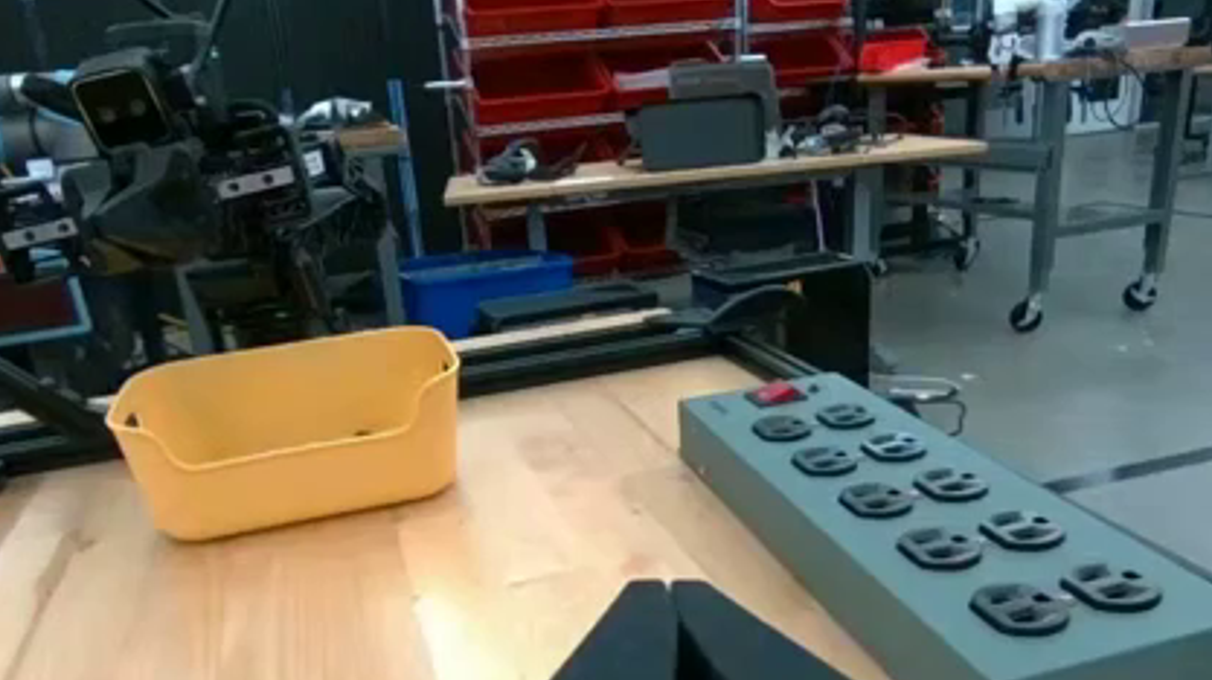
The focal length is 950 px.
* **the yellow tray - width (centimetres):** 18
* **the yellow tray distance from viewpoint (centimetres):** 53
